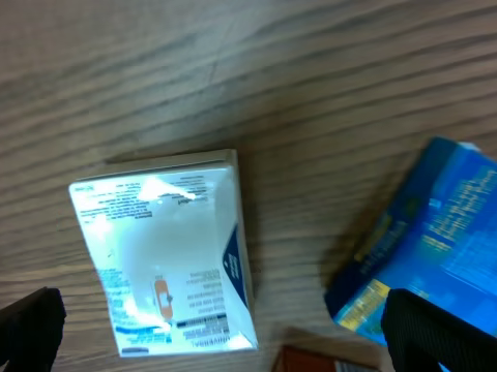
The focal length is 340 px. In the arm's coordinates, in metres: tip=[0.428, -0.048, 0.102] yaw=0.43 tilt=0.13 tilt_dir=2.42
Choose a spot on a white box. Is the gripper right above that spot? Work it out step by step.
White box: at (157, 210)
Going straight down, the gripper lands at: (226, 213)
Gap right in the picture ~ -0.033 m
Gap up in the picture ~ 0.001 m
Picture right, in the arm's axes = (cos(yaw), sin(yaw)) = (cos(0.43), sin(0.43)) = (0.909, 0.417)
Picture up, in the arm's axes = (-sin(yaw), cos(yaw)) = (-0.417, 0.909)
Move = gap right * picture right + gap up * picture up = -0.033 * (0.909, 0.417) + 0.001 * (-0.417, 0.909) = (-0.030, -0.013) m
Target = tip + move = (0.428, -0.048) + (-0.030, -0.013) = (0.398, -0.061) m
Length of the move = sqrt((-0.030)**2 + (-0.013)**2) = 0.033 m
Lined up (within 0.02 m)? 0.033 >= 0.02, so no
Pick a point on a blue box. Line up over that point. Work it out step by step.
Blue box: at (457, 246)
Going straight down, the gripper lands at: (226, 213)
Gap right in the picture ~ 0.112 m
Gap up in the picture ~ -0.016 m
Picture right, in the arm's axes = (cos(yaw), sin(yaw)) = (cos(0.43), sin(0.43)) = (0.909, 0.417)
Picture up, in the arm's axes = (-sin(yaw), cos(yaw)) = (-0.417, 0.909)
Move = gap right * picture right + gap up * picture up = 0.112 * (0.909, 0.417) + (-0.016) * (-0.417, 0.909) = (0.108, 0.032) m
Target = tip + move = (0.428, -0.048) + (0.108, 0.032) = (0.536, -0.016) m
Length of the move = sqrt(0.108**2 + 0.032**2) = 0.113 m
Lined up before the move (within 0.02 m)? 0.113 >= 0.02, so no
